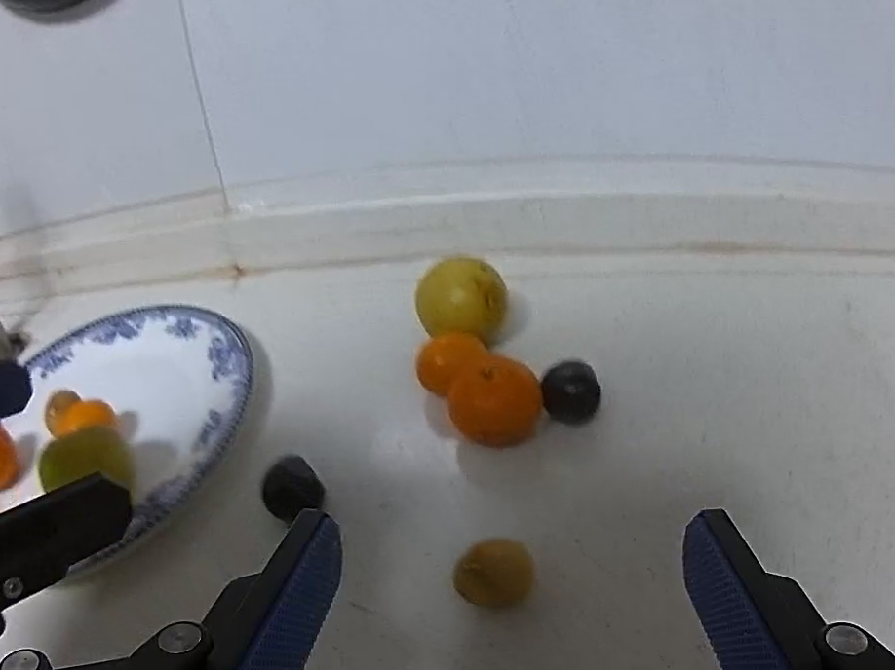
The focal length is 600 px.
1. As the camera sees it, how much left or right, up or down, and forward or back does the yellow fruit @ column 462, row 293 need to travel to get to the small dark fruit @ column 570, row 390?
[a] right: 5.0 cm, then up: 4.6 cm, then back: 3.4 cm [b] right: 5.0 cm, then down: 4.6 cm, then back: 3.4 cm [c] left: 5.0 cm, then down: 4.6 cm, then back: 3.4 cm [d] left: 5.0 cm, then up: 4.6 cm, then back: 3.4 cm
b
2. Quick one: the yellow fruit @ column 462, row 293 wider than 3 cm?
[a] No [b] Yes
b
